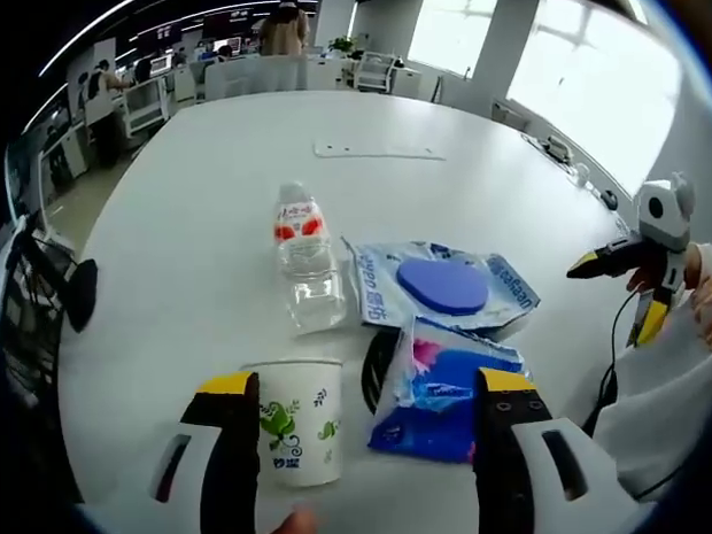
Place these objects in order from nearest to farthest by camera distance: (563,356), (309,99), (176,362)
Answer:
1. (176,362)
2. (563,356)
3. (309,99)

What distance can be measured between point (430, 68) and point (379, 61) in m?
0.903

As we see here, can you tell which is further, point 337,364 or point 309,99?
point 309,99

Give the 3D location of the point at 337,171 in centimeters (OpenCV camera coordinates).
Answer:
(-3.2, -15.6, 37.5)

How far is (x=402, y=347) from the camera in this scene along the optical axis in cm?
16.0

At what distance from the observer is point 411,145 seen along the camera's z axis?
1.637 ft

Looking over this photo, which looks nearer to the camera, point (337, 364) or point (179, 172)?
point (337, 364)

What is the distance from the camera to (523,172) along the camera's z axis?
23.03 inches

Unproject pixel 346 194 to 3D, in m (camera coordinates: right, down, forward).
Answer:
(-0.015, -0.104, 0.338)

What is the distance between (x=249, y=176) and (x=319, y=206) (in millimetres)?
138

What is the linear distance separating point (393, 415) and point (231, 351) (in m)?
0.145

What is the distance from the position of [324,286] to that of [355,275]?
0.102 ft

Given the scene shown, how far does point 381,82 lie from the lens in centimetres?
246.6

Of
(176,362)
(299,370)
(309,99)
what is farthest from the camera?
(309,99)

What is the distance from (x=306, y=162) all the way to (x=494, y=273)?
33.9 centimetres

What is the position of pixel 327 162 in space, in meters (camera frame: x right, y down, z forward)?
(-0.050, -0.180, 0.391)

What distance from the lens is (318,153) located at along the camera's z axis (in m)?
0.407

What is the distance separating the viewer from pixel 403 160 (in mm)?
441

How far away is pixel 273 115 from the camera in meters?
0.525

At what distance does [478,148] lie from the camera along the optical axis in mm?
601

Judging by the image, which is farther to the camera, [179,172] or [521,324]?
[179,172]

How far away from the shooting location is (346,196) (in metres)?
0.336

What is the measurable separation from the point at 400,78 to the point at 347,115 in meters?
2.785
